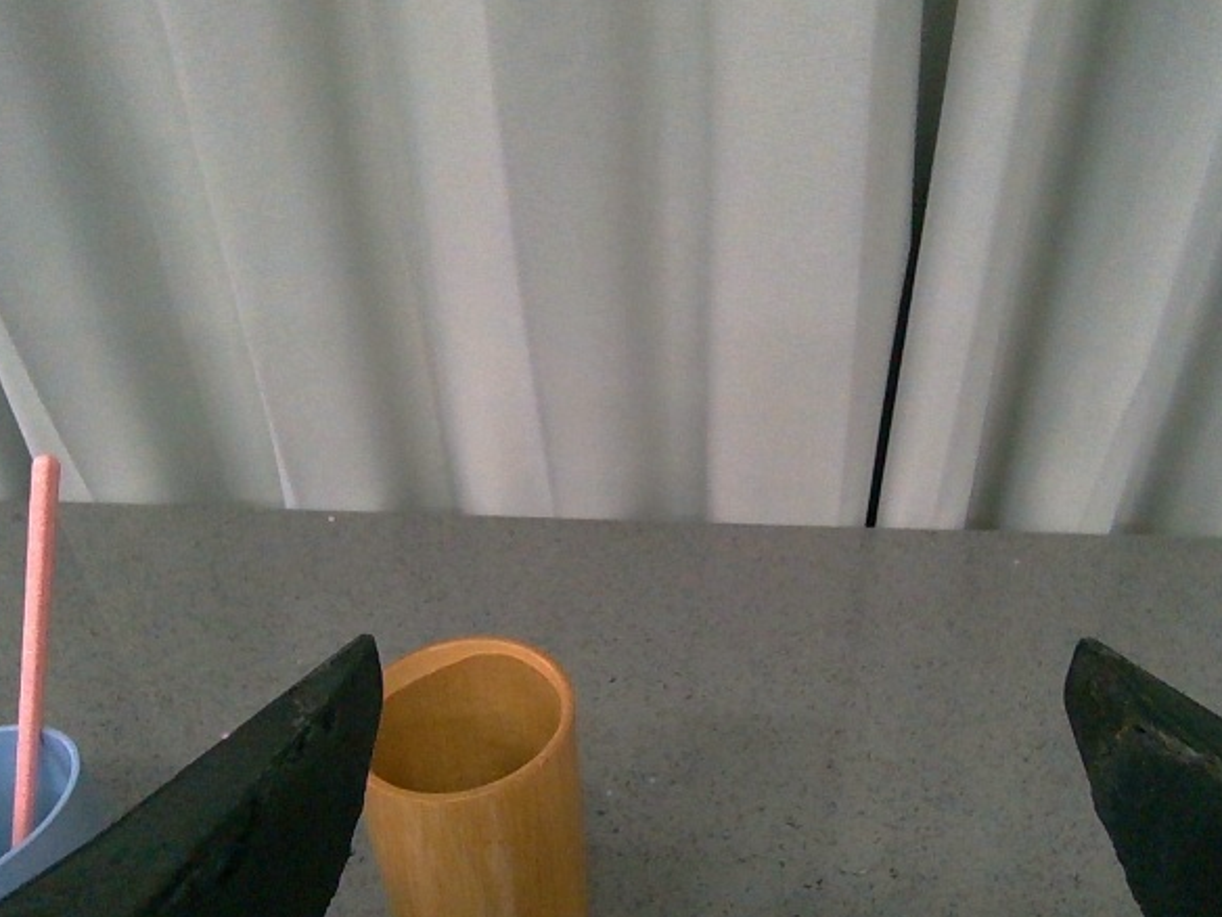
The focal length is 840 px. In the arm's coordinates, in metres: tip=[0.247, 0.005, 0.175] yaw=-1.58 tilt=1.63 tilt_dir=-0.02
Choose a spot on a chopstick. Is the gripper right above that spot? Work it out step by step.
Chopstick: at (36, 631)
Where the gripper would land: below the picture
Error right in the picture ≈ -0.239 m
Error up in the picture ≈ 0.171 m
Picture right, in the arm's axes = (cos(yaw), sin(yaw)) = (cos(-1.58), sin(-1.58)) = (-0.009, -1.000)
Picture up, in the arm's axes = (-sin(yaw), cos(yaw)) = (1.000, -0.009)
Move = error right * picture right + error up * picture up = -0.239 * (-0.009, -1.000) + 0.171 * (1.000, -0.009) = (0.173, 0.237) m
Goal = tip + move = (0.247, 0.005) + (0.173, 0.237) = (0.420, 0.242) m
Distance to move = sqrt(0.173^2 + 0.237^2) = 0.293 m
Lined up (within 0.02 m)? 0.293 >= 0.02, so no
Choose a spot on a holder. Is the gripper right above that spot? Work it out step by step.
Holder: at (476, 809)
Where the gripper would land: below the picture
Error right in the picture ≈ -0.063 m
Error up in the picture ≈ 0.104 m
Picture right, in the arm's axes = (cos(yaw), sin(yaw)) = (cos(-1.58), sin(-1.58)) = (-0.009, -1.000)
Picture up, in the arm's axes = (-sin(yaw), cos(yaw)) = (1.000, -0.009)
Move = error right * picture right + error up * picture up = -0.063 * (-0.009, -1.000) + 0.104 * (1.000, -0.009) = (0.105, 0.062) m
Goal = tip + move = (0.247, 0.005) + (0.105, 0.062) = (0.352, 0.067) m
Distance to move = sqrt(0.105^2 + 0.062^2) = 0.122 m
Lined up (within 0.02 m)? 0.122 >= 0.02, so no
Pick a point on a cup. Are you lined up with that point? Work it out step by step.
Cup: at (65, 802)
Where the gripper would land: below the picture
Error right in the picture ≈ -0.220 m
Error up in the picture ≈ 0.133 m
Picture right, in the arm's axes = (cos(yaw), sin(yaw)) = (cos(-1.58), sin(-1.58)) = (-0.009, -1.000)
Picture up, in the arm's axes = (-sin(yaw), cos(yaw)) = (1.000, -0.009)
Move = error right * picture right + error up * picture up = -0.220 * (-0.009, -1.000) + 0.133 * (1.000, -0.009) = (0.135, 0.219) m
Goal = tip + move = (0.247, 0.005) + (0.135, 0.219) = (0.382, 0.224) m
Distance to move = sqrt(0.135^2 + 0.219^2) = 0.257 m
Lined up (within 0.02 m)? 0.257 >= 0.02, so no
